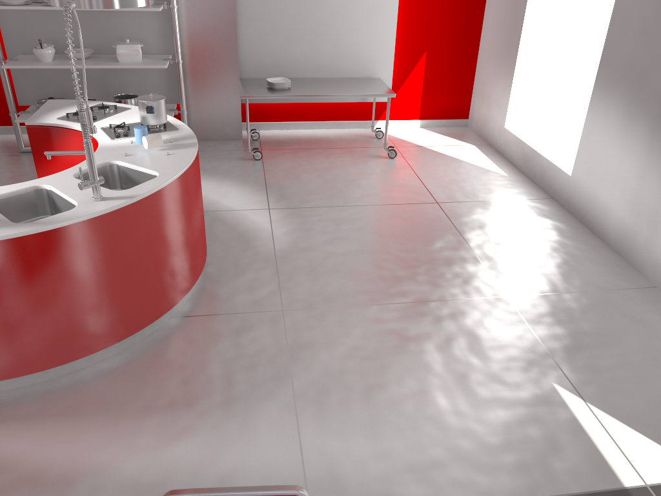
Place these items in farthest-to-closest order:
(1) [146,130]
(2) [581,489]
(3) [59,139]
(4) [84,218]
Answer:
(3) [59,139] > (1) [146,130] > (4) [84,218] > (2) [581,489]

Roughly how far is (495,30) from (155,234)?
15.7 feet

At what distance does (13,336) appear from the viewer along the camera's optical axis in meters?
2.78

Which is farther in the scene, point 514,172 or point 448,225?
point 514,172

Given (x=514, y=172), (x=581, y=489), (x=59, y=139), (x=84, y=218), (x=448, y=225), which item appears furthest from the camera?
(x=514, y=172)

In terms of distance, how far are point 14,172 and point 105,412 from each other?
3589 mm

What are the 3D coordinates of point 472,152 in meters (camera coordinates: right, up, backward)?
(1.57, 1.05, -6.32)

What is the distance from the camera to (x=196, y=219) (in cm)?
361

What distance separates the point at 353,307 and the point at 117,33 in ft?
13.3

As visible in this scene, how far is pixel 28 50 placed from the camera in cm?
575

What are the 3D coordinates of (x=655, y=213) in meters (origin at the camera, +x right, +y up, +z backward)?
(2.25, 0.24, -3.97)

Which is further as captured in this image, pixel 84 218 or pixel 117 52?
pixel 117 52

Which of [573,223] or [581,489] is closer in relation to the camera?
[581,489]

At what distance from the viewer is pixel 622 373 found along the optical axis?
319 centimetres

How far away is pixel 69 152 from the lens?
109 inches

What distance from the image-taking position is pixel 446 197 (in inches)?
206

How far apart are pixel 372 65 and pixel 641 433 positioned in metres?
4.71

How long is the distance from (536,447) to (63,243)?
8.00 feet

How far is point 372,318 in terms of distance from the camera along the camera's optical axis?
11.7 ft

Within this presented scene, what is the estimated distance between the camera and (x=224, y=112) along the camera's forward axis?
628 cm

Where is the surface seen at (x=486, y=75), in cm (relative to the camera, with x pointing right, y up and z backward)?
(179, 197, -657)

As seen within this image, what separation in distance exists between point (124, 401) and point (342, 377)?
1.12m

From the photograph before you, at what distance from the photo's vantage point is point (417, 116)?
7023 mm
